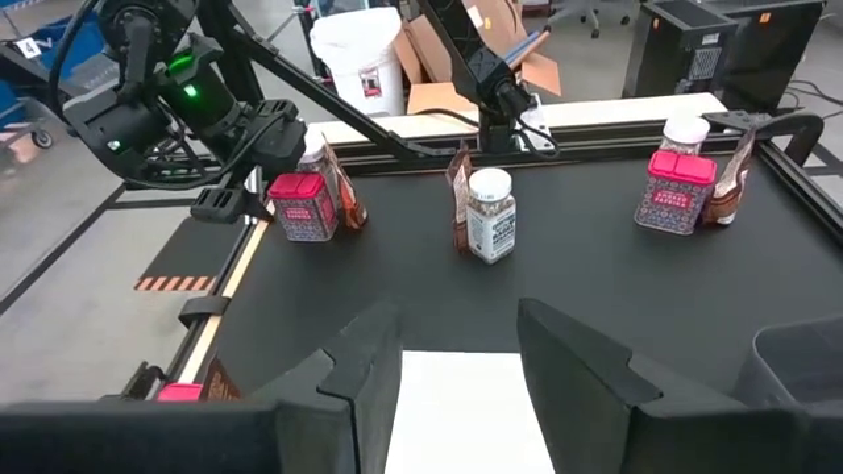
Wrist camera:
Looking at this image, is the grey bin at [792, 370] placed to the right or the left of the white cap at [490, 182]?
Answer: right
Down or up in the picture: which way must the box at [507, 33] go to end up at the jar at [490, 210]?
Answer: down
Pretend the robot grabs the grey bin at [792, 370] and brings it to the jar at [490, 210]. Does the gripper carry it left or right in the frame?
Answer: left
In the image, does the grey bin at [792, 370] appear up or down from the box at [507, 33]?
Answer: down
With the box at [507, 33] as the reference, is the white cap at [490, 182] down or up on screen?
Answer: down
